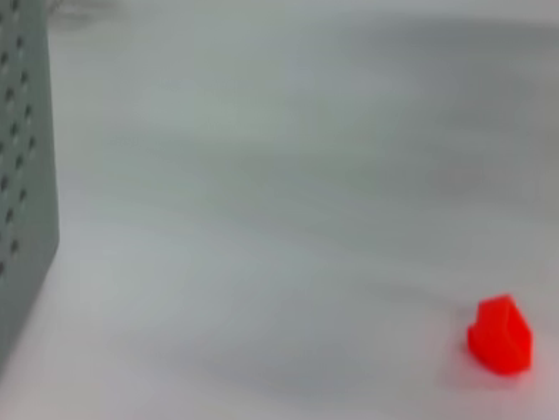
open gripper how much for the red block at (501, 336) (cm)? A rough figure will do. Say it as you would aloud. two centimetres
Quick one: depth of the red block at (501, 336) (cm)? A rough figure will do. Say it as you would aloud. twenty-four centimetres
